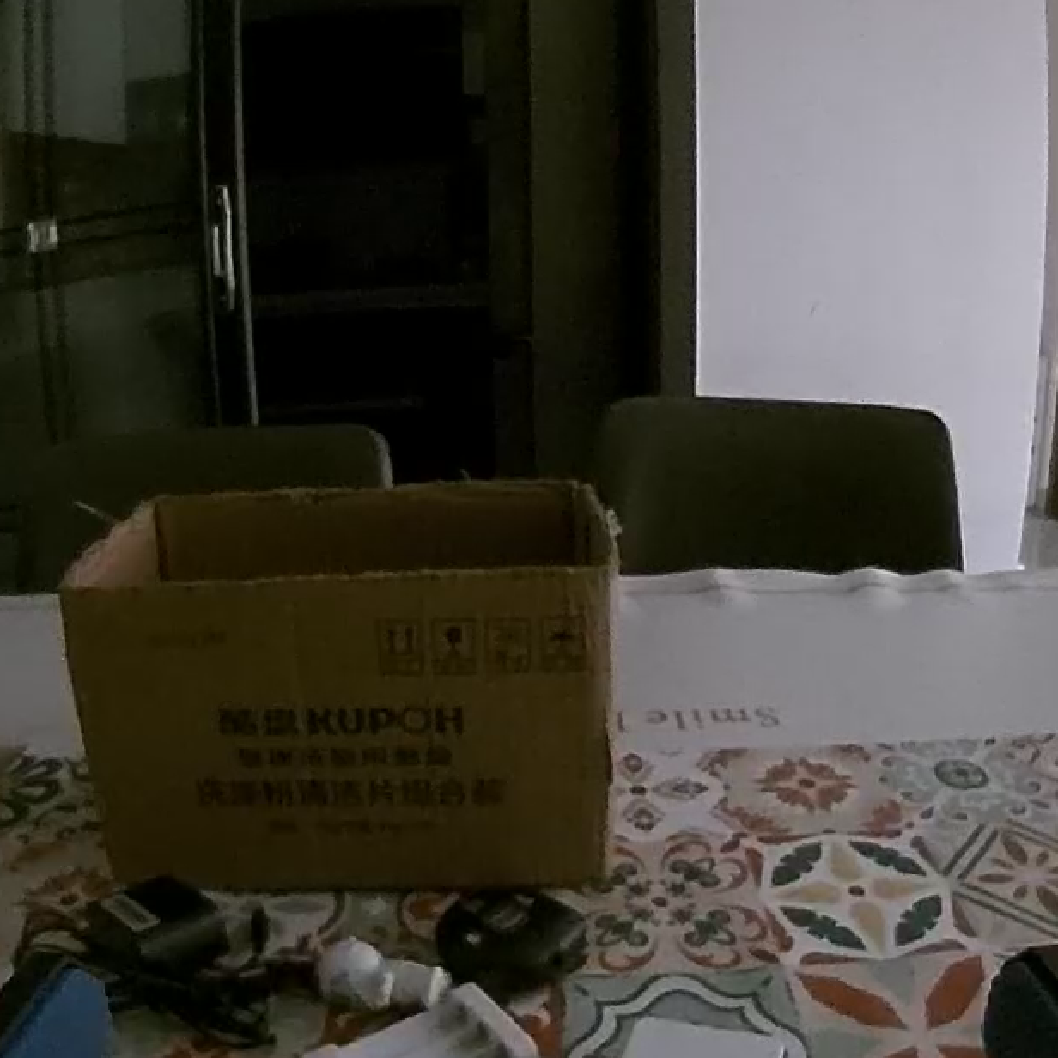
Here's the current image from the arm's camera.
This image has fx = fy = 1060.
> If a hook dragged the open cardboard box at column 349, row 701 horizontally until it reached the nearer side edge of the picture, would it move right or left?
Left.
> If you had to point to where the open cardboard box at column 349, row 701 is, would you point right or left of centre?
Left.
